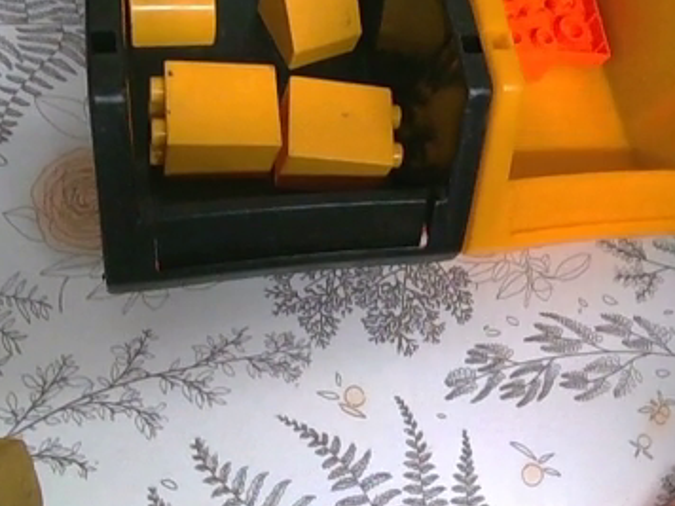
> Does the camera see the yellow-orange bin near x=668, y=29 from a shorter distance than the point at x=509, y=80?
no
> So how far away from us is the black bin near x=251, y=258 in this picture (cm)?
24.2
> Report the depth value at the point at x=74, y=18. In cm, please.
28.7
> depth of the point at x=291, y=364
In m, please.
0.267
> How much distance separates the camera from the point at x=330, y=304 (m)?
0.278
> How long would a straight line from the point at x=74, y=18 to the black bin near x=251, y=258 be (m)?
0.127
